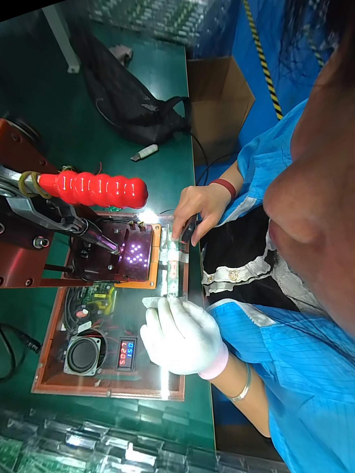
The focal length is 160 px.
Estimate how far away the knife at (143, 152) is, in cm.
47.3
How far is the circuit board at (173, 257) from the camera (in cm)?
27.6
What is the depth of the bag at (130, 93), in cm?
43.5
